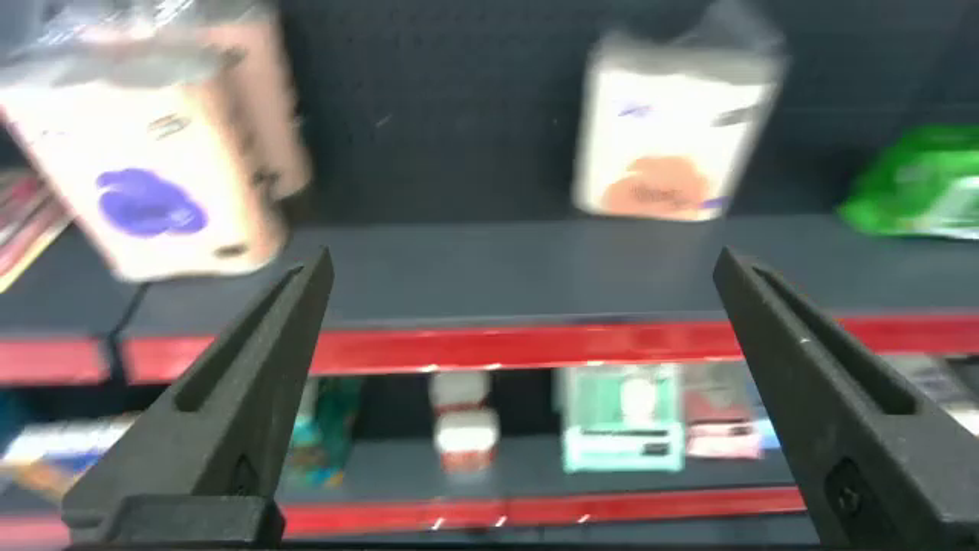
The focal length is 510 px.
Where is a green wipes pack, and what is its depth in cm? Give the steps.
Pixel: (915, 193)
Endpoints: (909, 133), (909, 234)
Size in pixels = 234 - 133 = 101 px
Physical size ≈ 9.7 cm
Depth = focal length * physical size / size in pixels = 510 * 9.7 / 101 = 49.0 cm
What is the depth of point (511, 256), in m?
0.477
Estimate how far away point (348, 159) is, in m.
0.588
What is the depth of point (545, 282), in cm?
45.0
